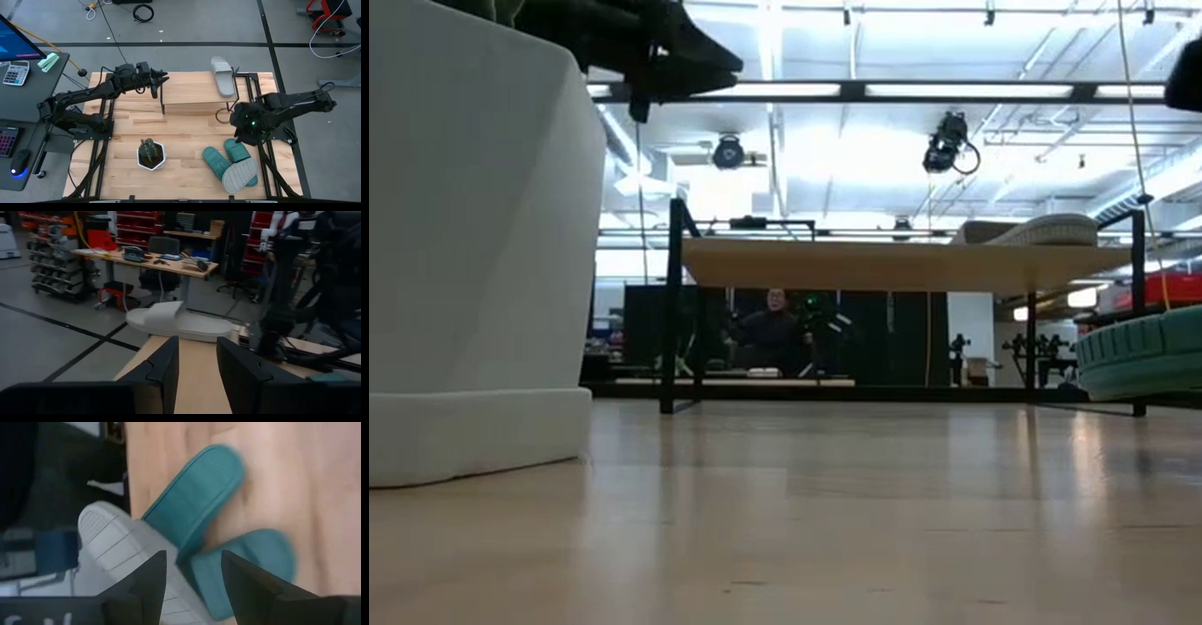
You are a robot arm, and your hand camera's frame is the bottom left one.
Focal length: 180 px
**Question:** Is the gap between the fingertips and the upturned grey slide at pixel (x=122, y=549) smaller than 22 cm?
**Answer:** yes

